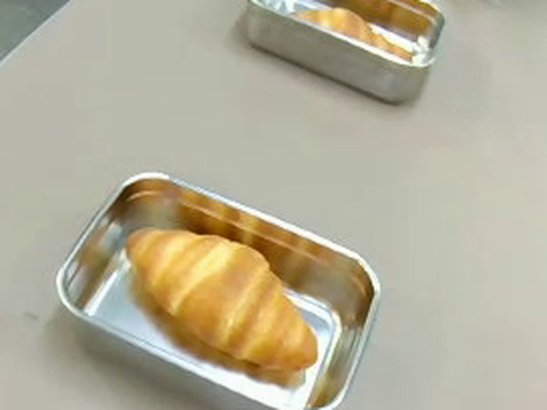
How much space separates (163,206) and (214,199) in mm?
39

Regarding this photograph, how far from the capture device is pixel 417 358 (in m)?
0.502

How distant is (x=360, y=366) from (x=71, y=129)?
29.3 cm

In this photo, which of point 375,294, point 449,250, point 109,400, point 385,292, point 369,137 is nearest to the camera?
point 109,400

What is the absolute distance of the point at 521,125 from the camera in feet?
2.331

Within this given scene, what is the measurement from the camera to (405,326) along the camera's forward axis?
51.8cm

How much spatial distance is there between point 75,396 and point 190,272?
107mm

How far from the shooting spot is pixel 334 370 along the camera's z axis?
1.530ft

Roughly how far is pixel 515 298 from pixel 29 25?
185.6 centimetres

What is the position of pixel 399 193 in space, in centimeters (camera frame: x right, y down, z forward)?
(10.5, -1.0, 60.3)

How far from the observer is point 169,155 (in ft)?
1.886

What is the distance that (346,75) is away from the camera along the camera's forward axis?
664mm

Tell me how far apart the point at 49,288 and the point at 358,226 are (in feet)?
0.793

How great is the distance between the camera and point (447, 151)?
65.4 cm

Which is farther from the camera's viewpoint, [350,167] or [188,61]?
[188,61]

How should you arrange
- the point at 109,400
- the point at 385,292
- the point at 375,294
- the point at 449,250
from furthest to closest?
the point at 449,250 > the point at 385,292 > the point at 375,294 > the point at 109,400

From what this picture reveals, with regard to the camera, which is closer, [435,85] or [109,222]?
[109,222]

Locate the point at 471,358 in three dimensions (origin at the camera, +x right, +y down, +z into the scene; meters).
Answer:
(0.147, 0.108, 0.513)

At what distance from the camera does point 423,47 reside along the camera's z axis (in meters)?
0.727

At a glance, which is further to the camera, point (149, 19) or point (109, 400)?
point (149, 19)

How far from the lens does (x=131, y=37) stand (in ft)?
2.180

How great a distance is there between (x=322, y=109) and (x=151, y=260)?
252mm

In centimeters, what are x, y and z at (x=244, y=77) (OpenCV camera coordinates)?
(-2.4, -11.6, 65.8)
